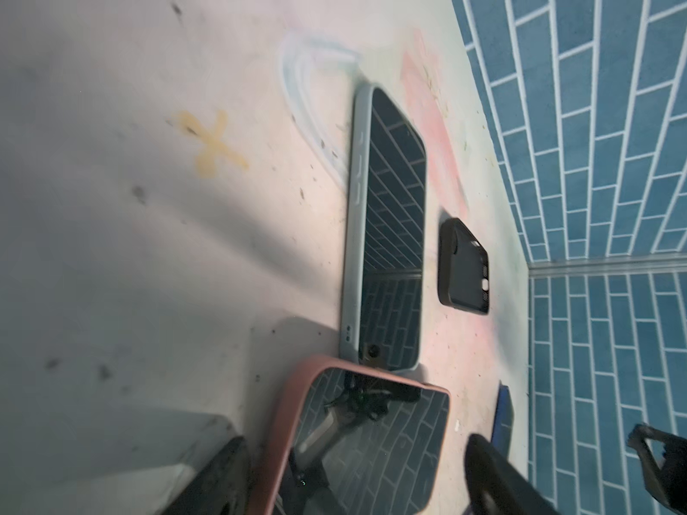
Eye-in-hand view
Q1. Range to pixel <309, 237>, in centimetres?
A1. 12.8 cm

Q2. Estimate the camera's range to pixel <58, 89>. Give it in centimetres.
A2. 7.2 cm

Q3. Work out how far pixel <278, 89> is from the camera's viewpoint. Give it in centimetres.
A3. 12.3 cm

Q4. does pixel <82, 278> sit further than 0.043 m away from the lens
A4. yes

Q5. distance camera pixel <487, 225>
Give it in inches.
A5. 16.2 in

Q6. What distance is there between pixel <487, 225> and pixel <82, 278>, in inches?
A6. 17.2 in

